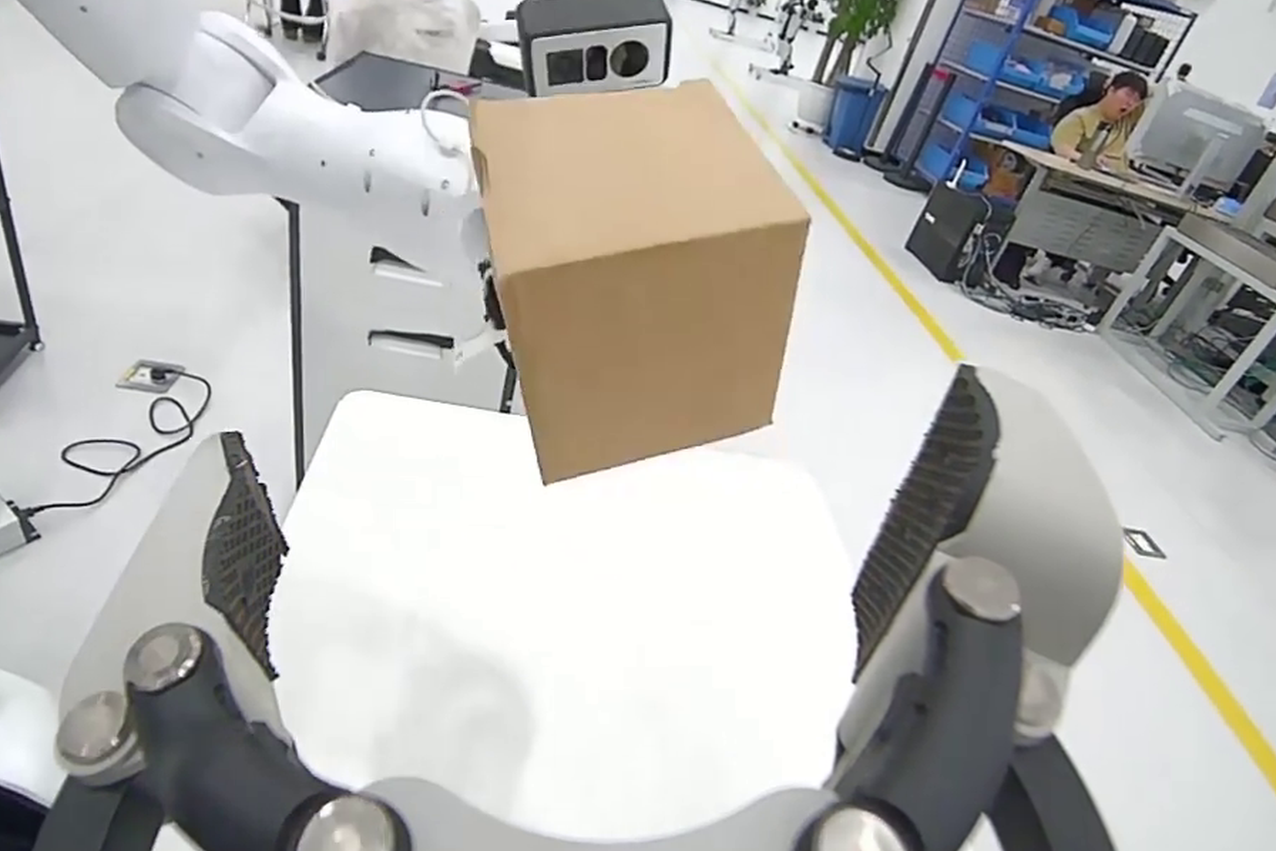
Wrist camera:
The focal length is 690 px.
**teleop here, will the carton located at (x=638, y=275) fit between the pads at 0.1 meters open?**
Yes.

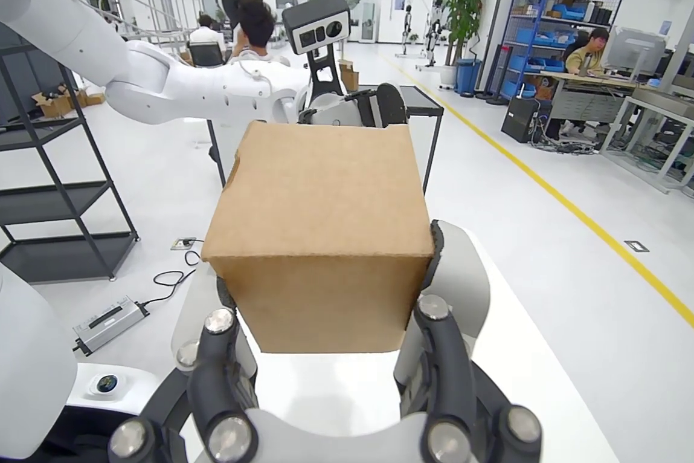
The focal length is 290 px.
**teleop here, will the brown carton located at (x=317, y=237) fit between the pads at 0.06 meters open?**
No.

